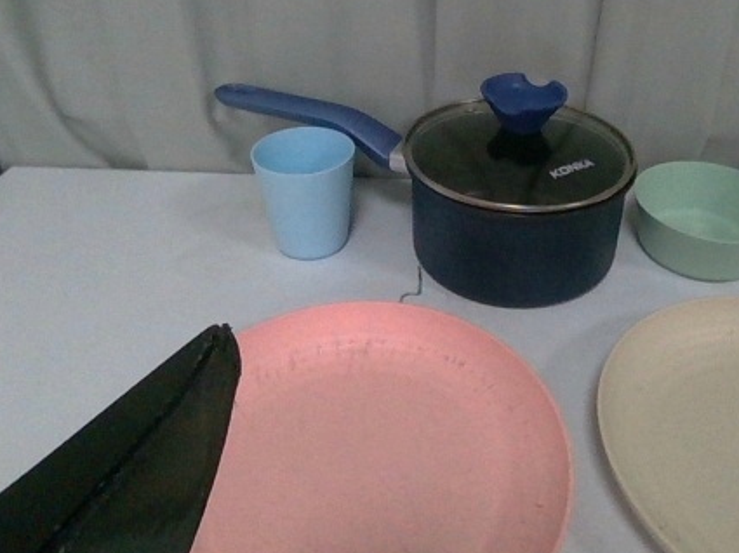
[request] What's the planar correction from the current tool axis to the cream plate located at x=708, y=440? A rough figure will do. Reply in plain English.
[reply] Needs 14 centimeters to the right and 26 centimeters down to point at the cream plate located at x=708, y=440.
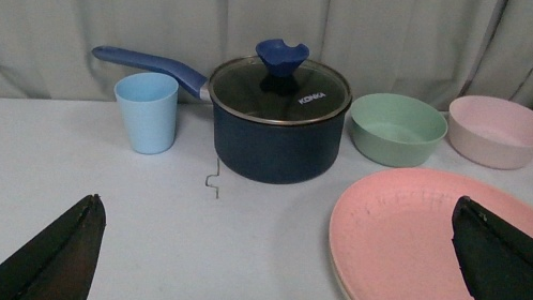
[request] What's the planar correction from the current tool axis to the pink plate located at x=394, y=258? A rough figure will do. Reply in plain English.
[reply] Needs 14 centimeters to the right and 25 centimeters down to point at the pink plate.
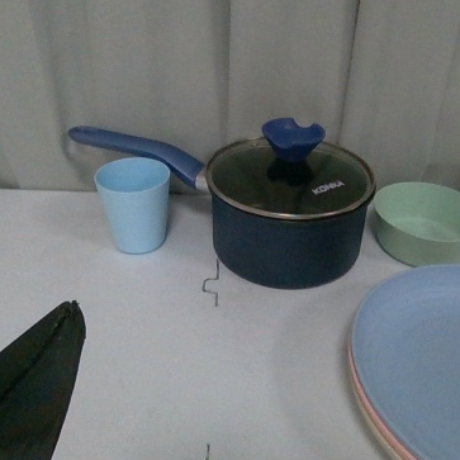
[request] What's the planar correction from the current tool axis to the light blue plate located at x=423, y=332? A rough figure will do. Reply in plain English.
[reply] Needs 16 centimeters to the right and 25 centimeters down to point at the light blue plate.
